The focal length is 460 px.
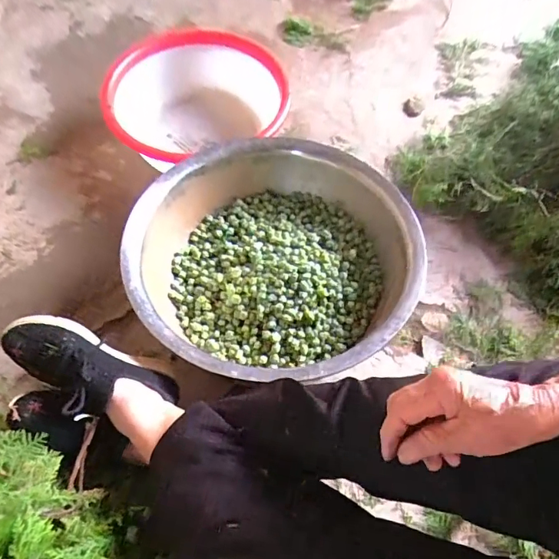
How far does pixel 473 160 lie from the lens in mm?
905

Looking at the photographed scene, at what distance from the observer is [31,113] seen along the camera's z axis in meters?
1.06

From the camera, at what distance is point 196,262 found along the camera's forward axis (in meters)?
0.83

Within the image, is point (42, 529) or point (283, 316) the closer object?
point (42, 529)

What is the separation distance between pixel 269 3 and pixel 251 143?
60.5cm

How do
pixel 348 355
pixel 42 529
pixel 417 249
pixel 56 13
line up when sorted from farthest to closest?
1. pixel 56 13
2. pixel 417 249
3. pixel 348 355
4. pixel 42 529

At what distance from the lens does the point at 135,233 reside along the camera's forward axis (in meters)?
0.71

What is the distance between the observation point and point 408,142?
105.4 centimetres

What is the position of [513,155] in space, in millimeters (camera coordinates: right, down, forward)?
(448, -235, 920)

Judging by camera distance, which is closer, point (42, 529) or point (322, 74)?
point (42, 529)

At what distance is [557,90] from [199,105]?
70.7 centimetres

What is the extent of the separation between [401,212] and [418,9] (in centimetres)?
71.8

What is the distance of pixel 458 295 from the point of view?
2.795ft

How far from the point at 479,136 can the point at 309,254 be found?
1.527 feet

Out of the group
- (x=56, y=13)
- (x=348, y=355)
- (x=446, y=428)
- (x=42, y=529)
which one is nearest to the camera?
(x=446, y=428)

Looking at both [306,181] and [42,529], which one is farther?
[306,181]

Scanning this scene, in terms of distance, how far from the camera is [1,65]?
1.11 meters

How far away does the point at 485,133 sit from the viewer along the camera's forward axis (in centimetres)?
97.8

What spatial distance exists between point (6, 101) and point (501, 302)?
1.14m

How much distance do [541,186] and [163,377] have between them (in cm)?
72.9

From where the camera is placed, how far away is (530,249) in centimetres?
84.9

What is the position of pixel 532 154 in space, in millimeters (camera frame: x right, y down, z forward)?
(470, -229, 893)

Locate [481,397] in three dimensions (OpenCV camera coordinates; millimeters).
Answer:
(148, 87, 337)
